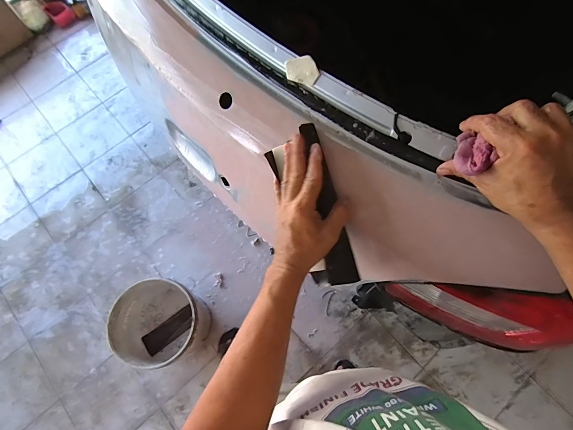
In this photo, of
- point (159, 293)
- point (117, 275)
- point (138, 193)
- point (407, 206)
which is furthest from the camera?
point (138, 193)

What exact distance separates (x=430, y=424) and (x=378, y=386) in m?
0.103

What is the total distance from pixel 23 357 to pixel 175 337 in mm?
726

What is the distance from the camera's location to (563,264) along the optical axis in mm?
329

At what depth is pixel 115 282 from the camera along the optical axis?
4.822ft

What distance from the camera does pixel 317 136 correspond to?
1.476 ft

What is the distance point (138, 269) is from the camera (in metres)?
1.489

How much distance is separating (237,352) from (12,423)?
1.590m

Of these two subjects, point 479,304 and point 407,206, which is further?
point 479,304

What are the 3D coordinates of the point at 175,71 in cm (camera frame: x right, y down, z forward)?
(-19.4, -25.0, 56.1)

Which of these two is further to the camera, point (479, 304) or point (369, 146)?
point (479, 304)

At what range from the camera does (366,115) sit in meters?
0.438

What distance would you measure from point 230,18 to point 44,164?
1698 mm

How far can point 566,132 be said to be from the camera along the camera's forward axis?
320 millimetres

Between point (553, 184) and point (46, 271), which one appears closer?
point (553, 184)

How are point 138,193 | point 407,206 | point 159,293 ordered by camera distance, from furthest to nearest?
point 138,193 → point 159,293 → point 407,206

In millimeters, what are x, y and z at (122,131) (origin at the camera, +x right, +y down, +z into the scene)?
(-877, -449, 1724)

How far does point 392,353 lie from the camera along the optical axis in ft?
4.342

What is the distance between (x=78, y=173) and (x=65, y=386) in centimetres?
99.2

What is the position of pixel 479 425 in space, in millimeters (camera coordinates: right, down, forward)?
(171, 187, 285)

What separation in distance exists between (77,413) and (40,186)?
3.588 feet

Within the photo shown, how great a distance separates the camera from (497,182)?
351mm

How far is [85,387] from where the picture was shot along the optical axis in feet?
4.235
